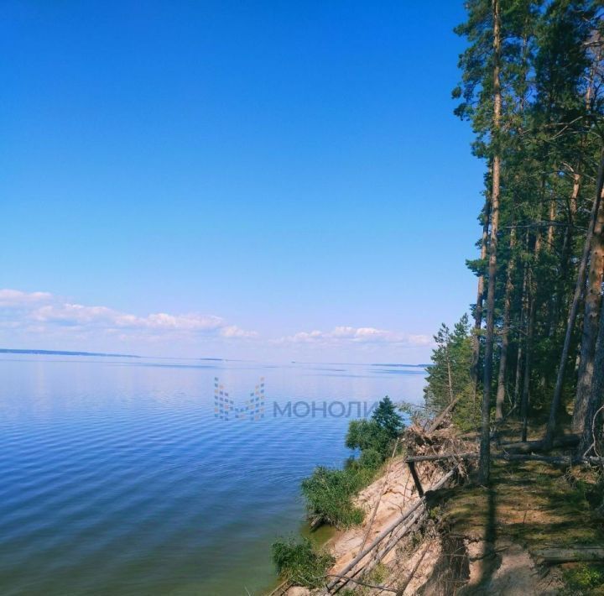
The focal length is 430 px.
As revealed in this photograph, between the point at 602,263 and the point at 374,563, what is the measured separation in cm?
1312

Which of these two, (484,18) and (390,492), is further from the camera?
(390,492)

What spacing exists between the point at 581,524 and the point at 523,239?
24.3 metres

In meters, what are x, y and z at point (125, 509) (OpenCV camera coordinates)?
(-10.48, 12.57, 25.47)

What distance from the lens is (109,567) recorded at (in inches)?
733

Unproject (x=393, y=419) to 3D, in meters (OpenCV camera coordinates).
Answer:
(7.61, 10.05, 35.56)

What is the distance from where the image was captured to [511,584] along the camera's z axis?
338 inches

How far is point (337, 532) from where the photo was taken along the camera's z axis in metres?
21.7

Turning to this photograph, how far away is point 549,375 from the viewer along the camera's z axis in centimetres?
2562

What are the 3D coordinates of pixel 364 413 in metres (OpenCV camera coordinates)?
(10.03, 18.51, 68.88)

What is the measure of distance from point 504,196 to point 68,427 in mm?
49696

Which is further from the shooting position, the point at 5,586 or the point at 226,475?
the point at 226,475

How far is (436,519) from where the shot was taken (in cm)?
1237

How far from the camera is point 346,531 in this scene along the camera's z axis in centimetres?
2112

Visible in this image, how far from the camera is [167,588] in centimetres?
1698

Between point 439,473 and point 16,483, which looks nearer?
point 439,473

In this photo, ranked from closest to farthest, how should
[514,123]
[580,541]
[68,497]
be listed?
[580,541]
[514,123]
[68,497]

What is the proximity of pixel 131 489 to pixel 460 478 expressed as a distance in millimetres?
23254

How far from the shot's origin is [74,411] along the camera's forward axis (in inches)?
2405

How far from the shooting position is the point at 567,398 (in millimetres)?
24656

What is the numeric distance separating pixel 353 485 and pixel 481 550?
1594 cm

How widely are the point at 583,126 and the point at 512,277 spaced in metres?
14.8

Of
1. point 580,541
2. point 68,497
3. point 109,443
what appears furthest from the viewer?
point 109,443
